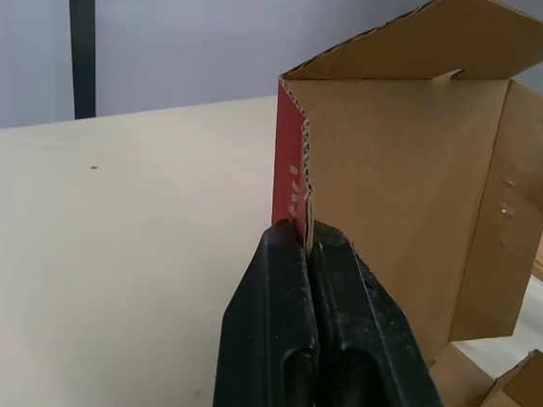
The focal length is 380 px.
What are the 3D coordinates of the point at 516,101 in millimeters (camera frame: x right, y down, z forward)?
(145, -60, 220)

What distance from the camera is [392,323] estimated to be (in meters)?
0.06

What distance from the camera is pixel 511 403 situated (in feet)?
0.86

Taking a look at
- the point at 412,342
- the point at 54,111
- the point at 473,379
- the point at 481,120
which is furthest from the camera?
the point at 54,111

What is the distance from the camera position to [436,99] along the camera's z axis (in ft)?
0.63

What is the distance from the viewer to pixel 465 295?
266 millimetres

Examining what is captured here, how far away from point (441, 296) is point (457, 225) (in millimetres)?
56

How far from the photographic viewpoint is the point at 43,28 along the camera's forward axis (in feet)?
1.80

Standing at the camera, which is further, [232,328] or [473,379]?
[473,379]

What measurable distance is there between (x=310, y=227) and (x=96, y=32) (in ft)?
2.27

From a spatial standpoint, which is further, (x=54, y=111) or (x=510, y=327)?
(x=54, y=111)

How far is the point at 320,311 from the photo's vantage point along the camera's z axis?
6.4 centimetres

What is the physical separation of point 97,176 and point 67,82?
32.4cm

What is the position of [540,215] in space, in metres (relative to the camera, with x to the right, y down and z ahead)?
(0.172, 0.008, 0.241)

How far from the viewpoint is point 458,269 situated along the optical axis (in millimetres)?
258

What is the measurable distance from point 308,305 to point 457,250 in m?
0.22

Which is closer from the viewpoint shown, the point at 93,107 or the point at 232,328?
the point at 232,328

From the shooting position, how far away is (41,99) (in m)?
0.60

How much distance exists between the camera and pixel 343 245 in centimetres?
7.6

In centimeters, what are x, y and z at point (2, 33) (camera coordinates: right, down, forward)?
(-38.5, -24.3, 51.8)

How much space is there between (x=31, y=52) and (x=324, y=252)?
2.160 ft

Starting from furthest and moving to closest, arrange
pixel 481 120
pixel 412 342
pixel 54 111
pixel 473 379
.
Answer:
pixel 54 111 → pixel 473 379 → pixel 481 120 → pixel 412 342

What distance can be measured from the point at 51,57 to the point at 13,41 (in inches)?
2.13
